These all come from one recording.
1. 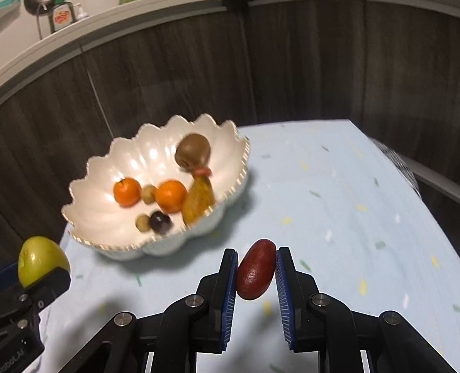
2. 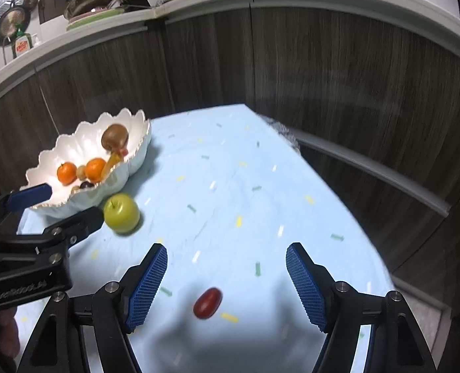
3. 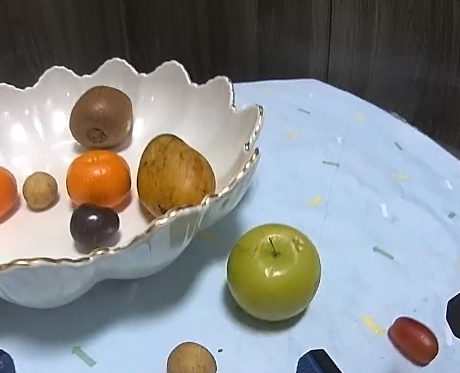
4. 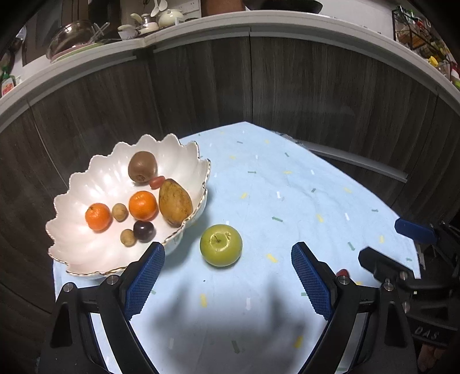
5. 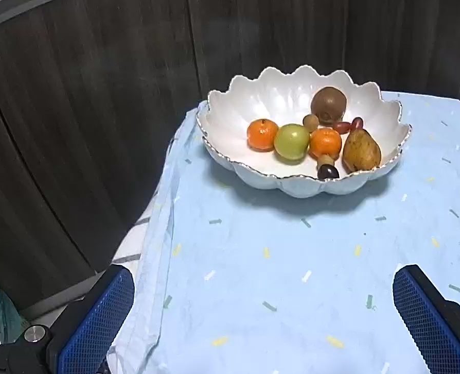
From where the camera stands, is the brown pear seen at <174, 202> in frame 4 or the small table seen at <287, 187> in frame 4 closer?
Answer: the brown pear
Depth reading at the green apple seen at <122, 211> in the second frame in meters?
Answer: roughly 0.214 m
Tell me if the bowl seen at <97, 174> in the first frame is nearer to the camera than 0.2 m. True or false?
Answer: false
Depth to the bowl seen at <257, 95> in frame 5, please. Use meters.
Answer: roughly 0.497 m
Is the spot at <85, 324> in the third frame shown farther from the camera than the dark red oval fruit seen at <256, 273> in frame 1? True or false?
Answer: true
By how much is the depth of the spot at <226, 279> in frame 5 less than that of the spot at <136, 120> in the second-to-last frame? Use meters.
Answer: 0.221 m
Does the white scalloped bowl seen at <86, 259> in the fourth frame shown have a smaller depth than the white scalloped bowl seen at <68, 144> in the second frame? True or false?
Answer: true
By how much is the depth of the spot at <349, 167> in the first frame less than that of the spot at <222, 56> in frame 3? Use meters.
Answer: 0.276 m
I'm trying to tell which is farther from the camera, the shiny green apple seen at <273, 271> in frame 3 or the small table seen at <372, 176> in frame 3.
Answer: the small table
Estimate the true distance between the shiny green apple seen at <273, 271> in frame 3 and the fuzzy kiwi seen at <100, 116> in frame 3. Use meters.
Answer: roughly 0.202 m
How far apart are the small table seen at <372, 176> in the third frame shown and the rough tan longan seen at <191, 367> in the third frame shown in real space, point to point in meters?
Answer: roughly 0.233 m
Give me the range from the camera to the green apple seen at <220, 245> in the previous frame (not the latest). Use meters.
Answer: roughly 0.179 m
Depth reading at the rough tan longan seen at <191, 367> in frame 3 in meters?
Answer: roughly 0.144 m
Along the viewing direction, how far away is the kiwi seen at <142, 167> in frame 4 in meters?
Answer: roughly 0.281 m
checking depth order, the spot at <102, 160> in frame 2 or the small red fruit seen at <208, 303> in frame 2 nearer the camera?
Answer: the small red fruit seen at <208, 303> in frame 2
